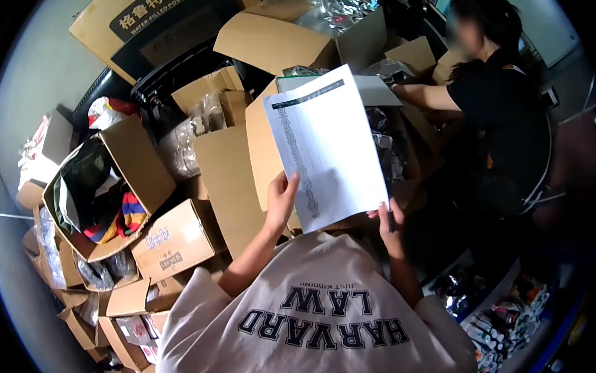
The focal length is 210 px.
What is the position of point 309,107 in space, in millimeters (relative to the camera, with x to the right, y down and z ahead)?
(23, -165, 410)

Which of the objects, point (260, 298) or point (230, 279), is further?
point (230, 279)

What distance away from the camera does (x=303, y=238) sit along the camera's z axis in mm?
415

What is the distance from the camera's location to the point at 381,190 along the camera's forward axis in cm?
38.7

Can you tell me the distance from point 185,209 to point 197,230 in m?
0.09

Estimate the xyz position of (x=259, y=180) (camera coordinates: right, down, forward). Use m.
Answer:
(-0.102, -0.015, 0.554)

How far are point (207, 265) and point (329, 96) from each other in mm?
796

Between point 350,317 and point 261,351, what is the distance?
0.12 m

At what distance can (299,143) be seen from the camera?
41.9cm

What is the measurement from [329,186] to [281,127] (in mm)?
157

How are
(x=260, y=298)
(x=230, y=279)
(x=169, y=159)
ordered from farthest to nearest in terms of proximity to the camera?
(x=169, y=159), (x=230, y=279), (x=260, y=298)

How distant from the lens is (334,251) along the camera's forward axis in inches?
16.21

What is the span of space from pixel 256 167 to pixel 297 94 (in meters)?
0.23

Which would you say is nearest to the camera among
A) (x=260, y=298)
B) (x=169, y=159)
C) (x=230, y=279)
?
(x=260, y=298)

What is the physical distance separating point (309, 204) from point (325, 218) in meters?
0.05

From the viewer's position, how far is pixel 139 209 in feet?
2.12

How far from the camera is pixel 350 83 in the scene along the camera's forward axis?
0.34 metres

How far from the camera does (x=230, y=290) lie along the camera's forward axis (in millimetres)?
323

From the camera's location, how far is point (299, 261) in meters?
0.35

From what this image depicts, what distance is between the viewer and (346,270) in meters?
0.34

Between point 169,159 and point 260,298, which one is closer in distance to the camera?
point 260,298

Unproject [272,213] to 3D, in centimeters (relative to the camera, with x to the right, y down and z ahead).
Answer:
(-4.7, 5.0, 37.8)
